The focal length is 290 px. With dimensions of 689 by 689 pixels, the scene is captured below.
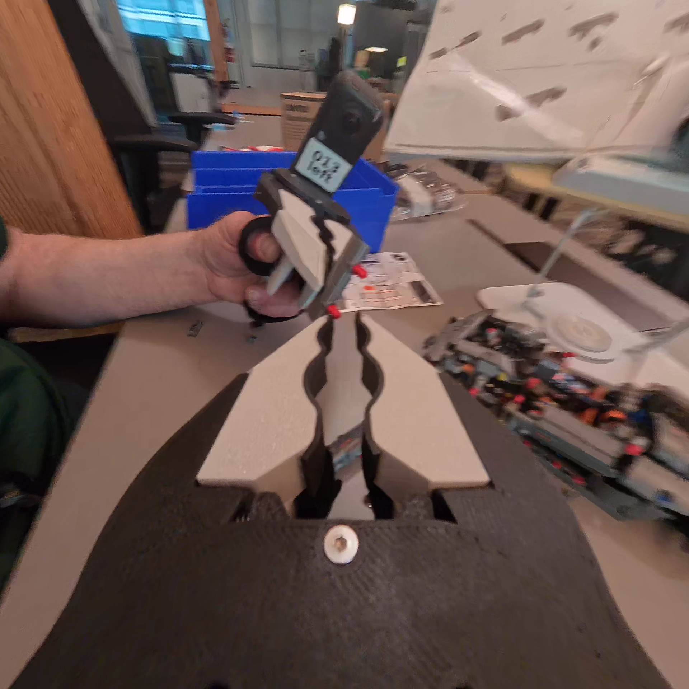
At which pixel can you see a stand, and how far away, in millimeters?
(523, 74), 273 millimeters

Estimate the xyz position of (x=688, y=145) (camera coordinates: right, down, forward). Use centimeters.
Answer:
(24.6, -14.2, 20.7)

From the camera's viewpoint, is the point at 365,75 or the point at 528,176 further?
the point at 365,75

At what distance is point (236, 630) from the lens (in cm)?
4.0

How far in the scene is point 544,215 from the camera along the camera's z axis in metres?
2.131

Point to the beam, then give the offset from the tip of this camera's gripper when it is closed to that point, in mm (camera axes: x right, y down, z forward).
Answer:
[337,286], offset (-4, -15, -3)

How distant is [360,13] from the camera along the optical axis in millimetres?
4512

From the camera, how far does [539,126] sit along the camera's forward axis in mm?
262

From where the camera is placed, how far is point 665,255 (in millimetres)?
1847

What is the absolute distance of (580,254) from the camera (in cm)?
53.5

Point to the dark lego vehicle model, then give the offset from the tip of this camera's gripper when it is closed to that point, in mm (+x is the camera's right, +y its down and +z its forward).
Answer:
[558,394], offset (180, 57, 91)

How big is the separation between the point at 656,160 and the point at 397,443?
1.039 feet

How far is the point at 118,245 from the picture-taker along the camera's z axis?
0.294 m

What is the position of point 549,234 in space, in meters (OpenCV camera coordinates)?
(0.421, -0.225, 0.593)

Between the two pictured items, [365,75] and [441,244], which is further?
[365,75]

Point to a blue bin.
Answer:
(230, 197)

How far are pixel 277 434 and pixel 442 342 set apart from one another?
9.68 inches

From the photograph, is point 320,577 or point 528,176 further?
point 528,176

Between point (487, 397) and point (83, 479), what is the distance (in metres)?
0.326

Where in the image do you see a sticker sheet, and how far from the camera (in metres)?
[392, 286], 0.412 metres

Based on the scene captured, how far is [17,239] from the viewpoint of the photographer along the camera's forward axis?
0.298 metres

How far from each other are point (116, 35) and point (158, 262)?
598.7 centimetres
